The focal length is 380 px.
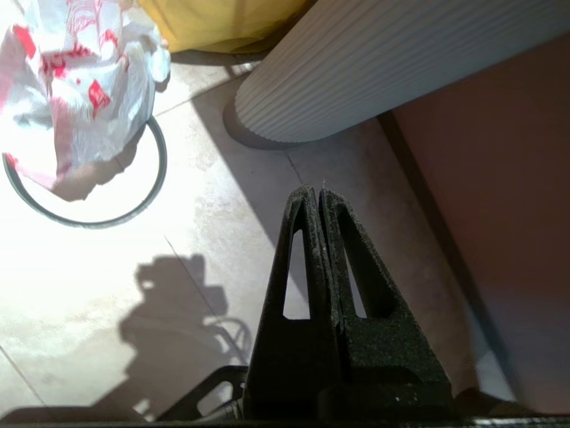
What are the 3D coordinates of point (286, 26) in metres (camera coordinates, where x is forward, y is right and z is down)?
(0.718, 0.003, -0.353)

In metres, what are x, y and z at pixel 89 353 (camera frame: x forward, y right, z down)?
(0.659, -0.337, 0.242)

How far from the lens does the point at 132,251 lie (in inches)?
27.54

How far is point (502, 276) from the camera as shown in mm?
844

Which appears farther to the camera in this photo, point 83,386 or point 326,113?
point 83,386

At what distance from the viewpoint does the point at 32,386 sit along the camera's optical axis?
62.3cm

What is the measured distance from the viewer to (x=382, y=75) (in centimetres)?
41.9

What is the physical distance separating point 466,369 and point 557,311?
357 millimetres

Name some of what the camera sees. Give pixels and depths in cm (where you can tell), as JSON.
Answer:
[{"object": "grey hoop", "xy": [86, 223]}, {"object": "full trash bag", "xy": [73, 89], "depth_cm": 36.8}]

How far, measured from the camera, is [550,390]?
2.890 ft

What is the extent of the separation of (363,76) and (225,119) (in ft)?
1.330

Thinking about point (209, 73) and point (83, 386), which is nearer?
point (83, 386)

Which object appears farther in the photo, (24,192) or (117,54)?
(24,192)

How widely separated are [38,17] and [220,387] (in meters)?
0.696

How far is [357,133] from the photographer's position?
91.8 cm

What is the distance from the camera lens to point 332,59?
429 mm

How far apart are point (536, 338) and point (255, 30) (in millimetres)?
879

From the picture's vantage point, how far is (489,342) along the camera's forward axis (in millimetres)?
999
